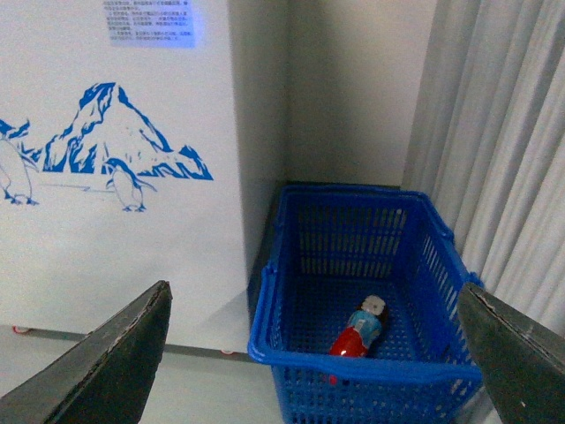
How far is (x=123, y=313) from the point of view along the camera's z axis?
0.083m

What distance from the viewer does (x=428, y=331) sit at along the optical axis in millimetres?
670

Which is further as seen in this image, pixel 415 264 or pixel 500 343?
pixel 415 264

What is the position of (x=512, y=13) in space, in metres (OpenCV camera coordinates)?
(0.303, -0.267, 0.459)

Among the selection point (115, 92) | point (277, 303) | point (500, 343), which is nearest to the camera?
point (500, 343)

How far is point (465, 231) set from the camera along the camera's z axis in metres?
0.615

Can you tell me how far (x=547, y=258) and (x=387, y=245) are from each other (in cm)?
43.3

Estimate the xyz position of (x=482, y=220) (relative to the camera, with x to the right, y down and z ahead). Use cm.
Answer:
(30.2, 0.6, 52.9)

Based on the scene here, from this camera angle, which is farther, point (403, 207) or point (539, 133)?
point (403, 207)

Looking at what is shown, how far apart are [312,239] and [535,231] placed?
48.6 centimetres

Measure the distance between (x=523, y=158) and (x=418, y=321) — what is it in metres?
0.405

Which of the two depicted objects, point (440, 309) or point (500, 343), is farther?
point (440, 309)

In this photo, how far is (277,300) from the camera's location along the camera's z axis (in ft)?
1.945

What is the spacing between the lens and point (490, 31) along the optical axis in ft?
1.635

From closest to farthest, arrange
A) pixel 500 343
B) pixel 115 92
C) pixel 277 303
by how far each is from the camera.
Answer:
pixel 500 343, pixel 115 92, pixel 277 303

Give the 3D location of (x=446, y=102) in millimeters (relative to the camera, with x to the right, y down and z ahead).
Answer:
(324, -225, 692)

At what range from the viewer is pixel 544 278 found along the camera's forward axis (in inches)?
16.07

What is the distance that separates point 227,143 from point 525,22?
403 mm

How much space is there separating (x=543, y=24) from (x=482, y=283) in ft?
1.143

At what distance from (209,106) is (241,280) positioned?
275 mm

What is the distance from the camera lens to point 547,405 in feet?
0.233

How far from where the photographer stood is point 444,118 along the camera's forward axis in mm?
707

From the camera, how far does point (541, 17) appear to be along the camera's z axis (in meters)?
0.403
